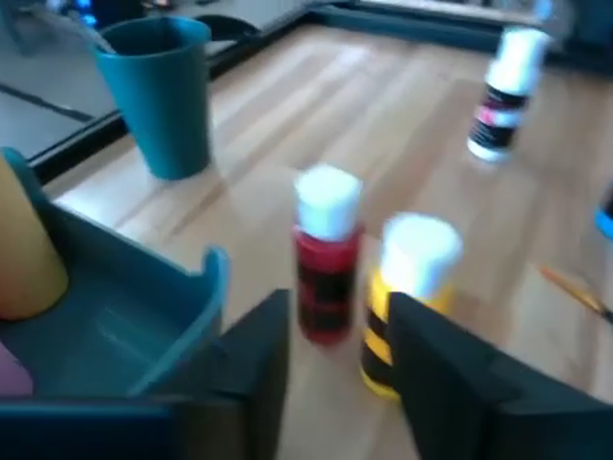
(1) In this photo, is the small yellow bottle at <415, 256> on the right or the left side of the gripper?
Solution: right
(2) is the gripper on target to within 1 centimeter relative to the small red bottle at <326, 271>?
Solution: no
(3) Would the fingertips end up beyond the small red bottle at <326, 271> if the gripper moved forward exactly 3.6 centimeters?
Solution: no
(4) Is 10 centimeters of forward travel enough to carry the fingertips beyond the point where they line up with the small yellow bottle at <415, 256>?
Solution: yes
